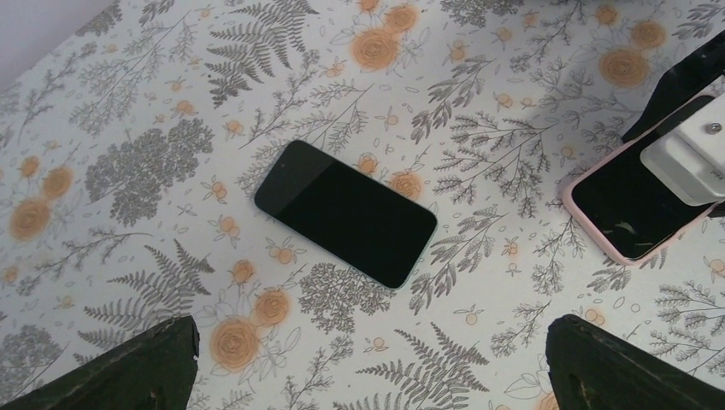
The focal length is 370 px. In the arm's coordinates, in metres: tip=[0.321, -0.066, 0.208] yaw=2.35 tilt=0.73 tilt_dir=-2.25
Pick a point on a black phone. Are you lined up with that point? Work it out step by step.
Black phone: at (371, 226)
Where the gripper would land if lowered vertically: (398, 320)
Gap right in the picture ~ -0.019 m
Gap up in the picture ~ 0.073 m
Picture right, in the arm's axes = (cos(yaw), sin(yaw)) = (cos(2.35), sin(2.35)) = (-0.703, 0.711)
Picture up, in the arm's axes = (-sin(yaw), cos(yaw)) = (-0.711, -0.703)
Move = gap right * picture right + gap up * picture up = -0.019 * (-0.703, 0.711) + 0.073 * (-0.711, -0.703) = (-0.039, -0.065) m
Goal = tip + move = (0.321, -0.066) + (-0.039, -0.065) = (0.282, -0.131) m
Length of the move = sqrt((-0.039)**2 + (-0.065)**2) = 0.076 m
Lined up (within 0.02 m)? 0.076 >= 0.02, so no
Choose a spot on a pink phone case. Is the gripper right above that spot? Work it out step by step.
Pink phone case: at (569, 205)
Where the gripper would land if lowered vertically: (398, 320)
Gap right in the picture ~ 0.138 m
Gap up in the picture ~ 0.086 m
Picture right, in the arm's axes = (cos(yaw), sin(yaw)) = (cos(2.35), sin(2.35)) = (-0.703, 0.711)
Picture up, in the arm's axes = (-sin(yaw), cos(yaw)) = (-0.711, -0.703)
Move = gap right * picture right + gap up * picture up = 0.138 * (-0.703, 0.711) + 0.086 * (-0.711, -0.703) = (-0.158, 0.038) m
Goal = tip + move = (0.321, -0.066) + (-0.158, 0.038) = (0.163, -0.028) m
Length of the move = sqrt((-0.158)**2 + 0.038**2) = 0.163 m
Lined up (within 0.02 m)? 0.163 >= 0.02, so no
